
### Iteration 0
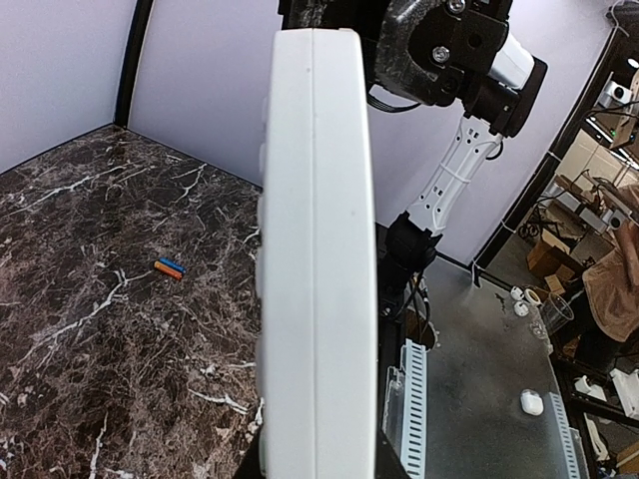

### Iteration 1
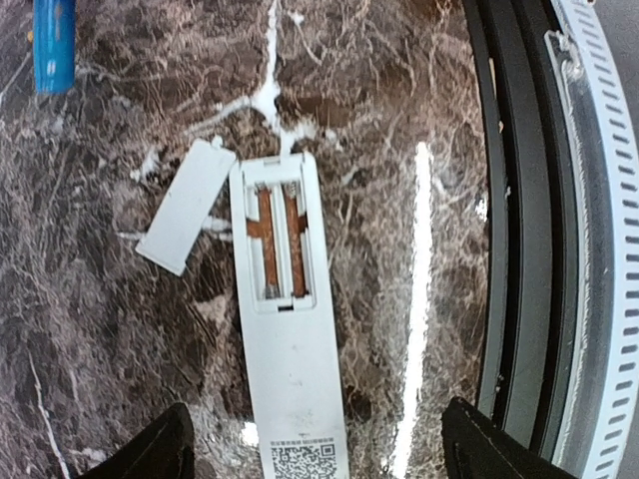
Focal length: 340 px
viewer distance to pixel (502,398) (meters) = 0.14
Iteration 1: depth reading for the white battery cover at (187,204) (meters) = 0.15
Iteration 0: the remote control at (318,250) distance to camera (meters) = 0.06
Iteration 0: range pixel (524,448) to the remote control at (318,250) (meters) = 0.60
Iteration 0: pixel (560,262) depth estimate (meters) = 2.91
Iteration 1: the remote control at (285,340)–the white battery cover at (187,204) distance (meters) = 0.08
